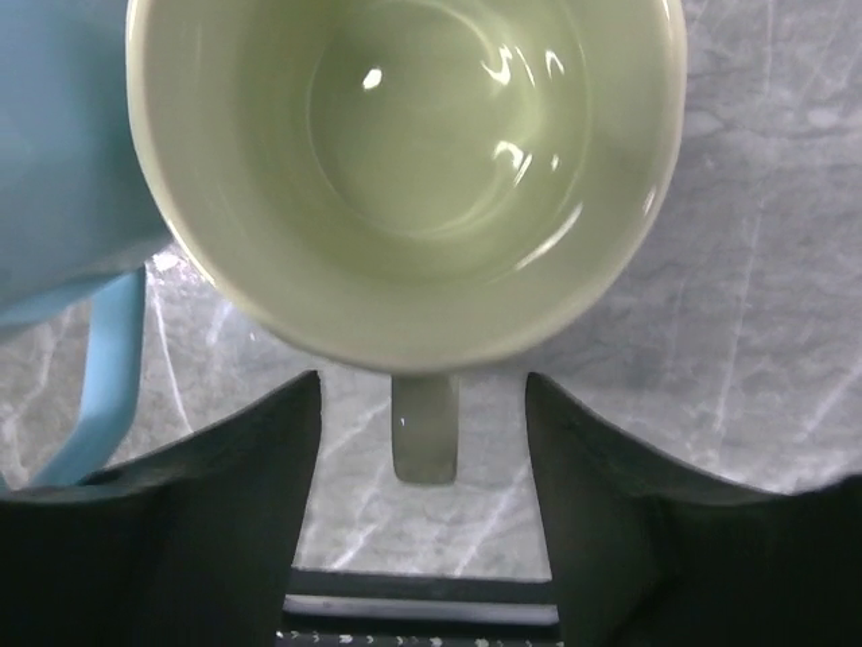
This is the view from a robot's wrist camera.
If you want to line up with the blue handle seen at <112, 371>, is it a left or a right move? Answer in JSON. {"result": "left"}
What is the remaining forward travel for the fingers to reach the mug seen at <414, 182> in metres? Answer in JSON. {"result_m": 0.062}
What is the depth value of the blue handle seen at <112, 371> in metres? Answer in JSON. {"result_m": 0.128}
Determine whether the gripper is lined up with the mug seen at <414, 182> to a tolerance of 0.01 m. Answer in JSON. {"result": false}
